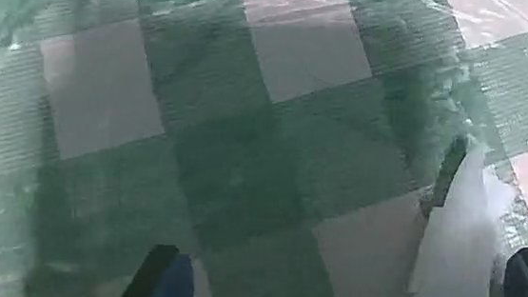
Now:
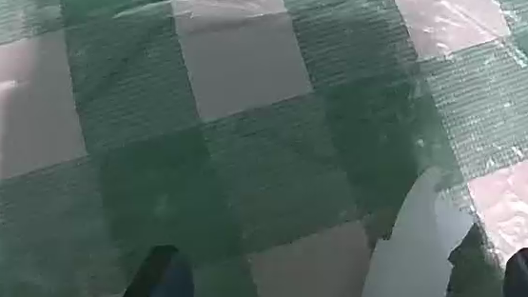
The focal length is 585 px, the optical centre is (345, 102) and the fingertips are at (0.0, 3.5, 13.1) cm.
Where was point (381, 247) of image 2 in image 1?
[435, 215]
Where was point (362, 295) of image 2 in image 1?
[417, 259]
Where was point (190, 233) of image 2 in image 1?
[260, 203]
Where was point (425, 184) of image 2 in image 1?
[474, 159]
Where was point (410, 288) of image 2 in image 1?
[460, 253]
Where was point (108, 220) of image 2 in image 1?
[185, 191]
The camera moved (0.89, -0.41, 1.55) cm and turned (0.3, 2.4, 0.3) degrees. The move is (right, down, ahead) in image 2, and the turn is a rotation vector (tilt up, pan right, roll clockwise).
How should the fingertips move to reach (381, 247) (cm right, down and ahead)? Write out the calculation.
Same point in image 1: (435, 215)
Lens distortion: small
Corrected for the turn = (435, 215) rotated by (-0.3, -2.4, -0.3) degrees = (411, 217)
Parallax in x = 411 - 381 = 30 px
Pixels from centre = 411 - 345 = 66 px
Depth = (focal length × move right - pixels from centre × move ahead) / parallax = (585 × 0.89 - 66 × 1.55) / 30 = (520.65 - 102.3) / 30 = 418.35 / 30 = 13.9 cm
Right of the camera = (x - centre x) × depth / focal length = (381 - 345) × 13.9 / 585 = 0.9 cm
Down from the camera = (y - centre y) × depth / focal length = (247 - 102) × 13.9 / 585 = 3.4 cm
Offset = (right, down, depth) - fingertips = (0.9, 3.4, 13.9) - (0.0, 3.5, 13.1) = (0.9, -0.1, 0.8) cm
Between the fingers? maybe
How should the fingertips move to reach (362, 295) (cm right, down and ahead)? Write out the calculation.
Same point in image 1: (417, 259)
Lens distortion: small
Corrected for the turn = (417, 259) rotated by (-0.3, -2.4, -0.3) degrees = (393, 261)
Parallax in y = 261 - 295 = -34 px
Pixels from centre = 261 - 102 = 159 px
Depth = (focal length × move down - pixels from centre × move ahead) / parallax = (585 × (-0.41) - 159 × 1.55) / (-34) = (-239.85 - 246.45) / (-34) = -486.3 / (-34) = 14.3 cm
Right of the camera ≈ 0.5 cm
Down from the camera ≈ 4.9 cm
Offset = (right, down, depth) - fingertips = (0.5, 4.9, 14.3) - (0.0, 3.5, 13.1) = (0.5, 1.4, 1.2) cm
Between the fingers? maybe
